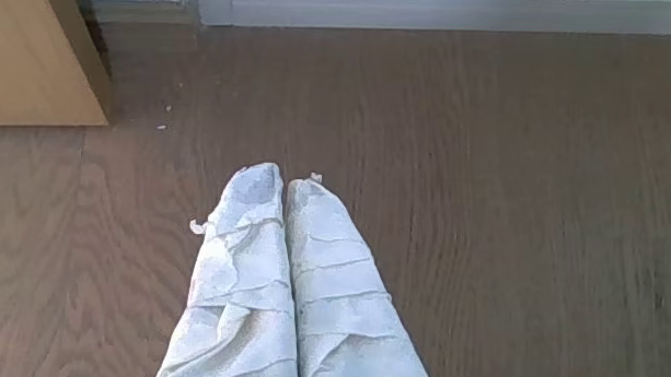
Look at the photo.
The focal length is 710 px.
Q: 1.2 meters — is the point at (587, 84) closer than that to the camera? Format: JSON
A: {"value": true}
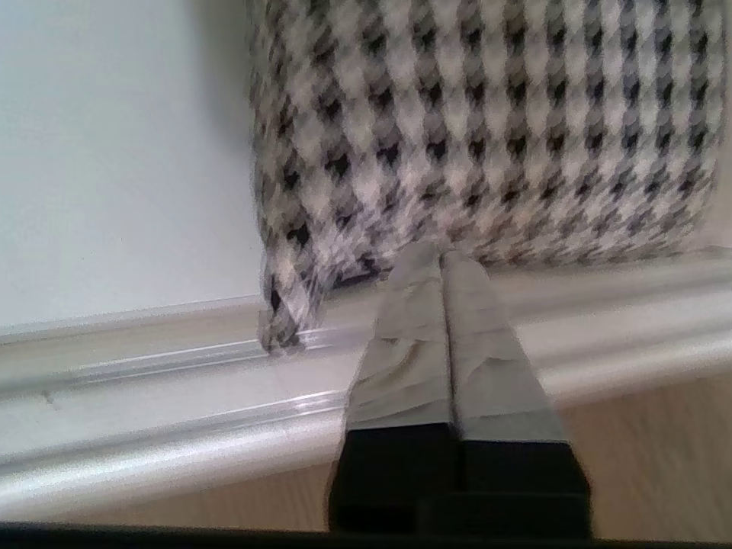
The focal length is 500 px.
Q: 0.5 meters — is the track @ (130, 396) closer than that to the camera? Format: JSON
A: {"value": true}
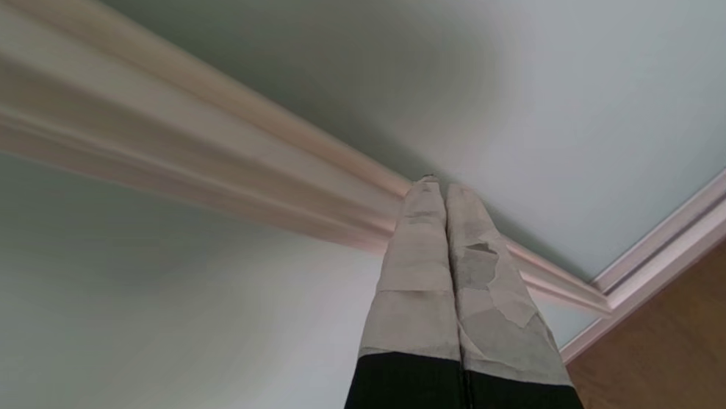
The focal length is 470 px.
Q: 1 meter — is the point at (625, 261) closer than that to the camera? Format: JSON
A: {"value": true}
